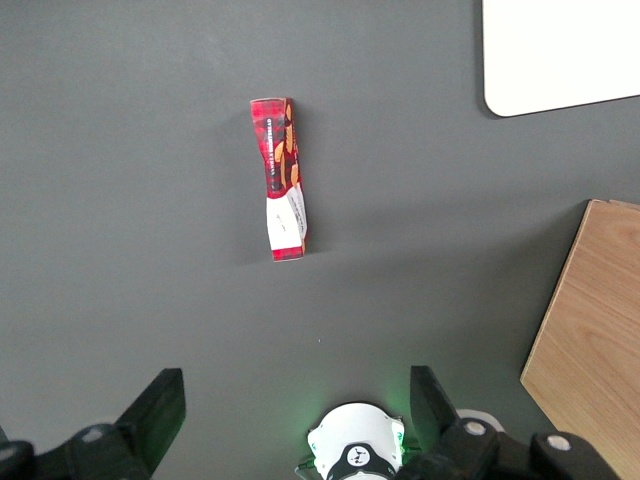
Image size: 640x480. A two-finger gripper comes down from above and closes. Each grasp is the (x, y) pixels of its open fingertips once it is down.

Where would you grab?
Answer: [[253, 188], [301, 169]]

